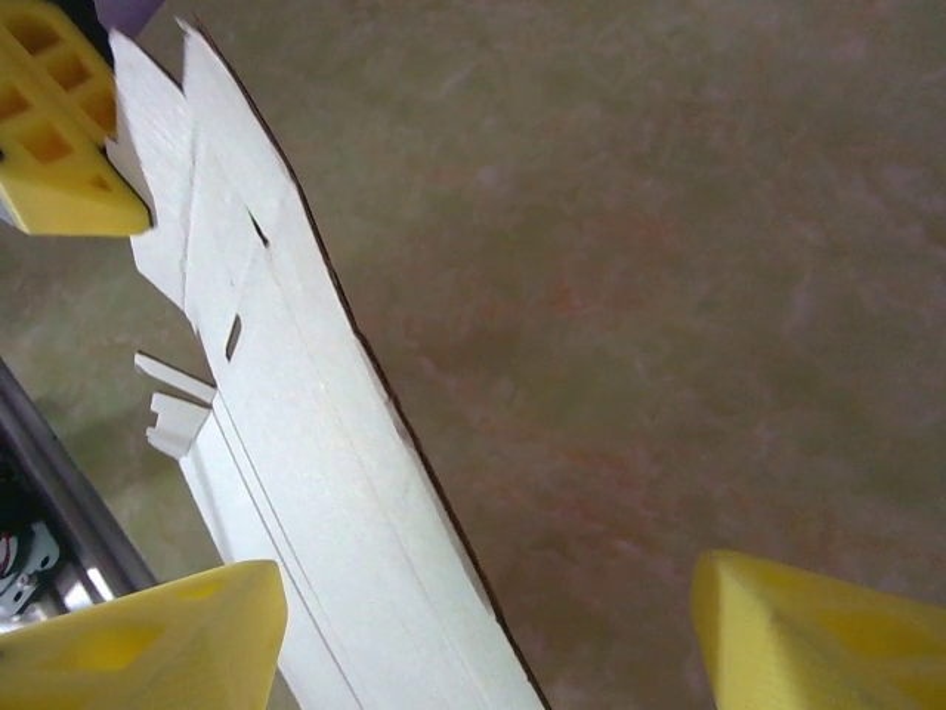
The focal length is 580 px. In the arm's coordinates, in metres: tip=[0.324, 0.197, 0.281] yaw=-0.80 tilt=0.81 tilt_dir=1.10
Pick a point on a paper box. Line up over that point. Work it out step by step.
Paper box: at (342, 490)
Spot straight below the gripper: (635, 553)
Error right in the picture ≈ -0.045 m
Error up in the picture ≈ 0.018 m
Picture right, in the arm's axes = (cos(yaw), sin(yaw)) = (cos(-0.80), sin(-0.80)) = (0.697, -0.717)
Picture up, in the arm's axes = (-sin(yaw), cos(yaw)) = (0.717, 0.697)
Move = error right × picture right + error up × picture up = -0.045 × (0.697, -0.717) + 0.018 × (0.717, 0.697) = (-0.018, 0.045) m
New position = tip + move = (0.324, 0.197) + (-0.018, 0.045) = (0.306, 0.242) m
Length of the move = √((-0.018)² + 0.045²) = 0.048 m
Already lined up (within 0.02 m)? 0.048 ≥ 0.02, so no
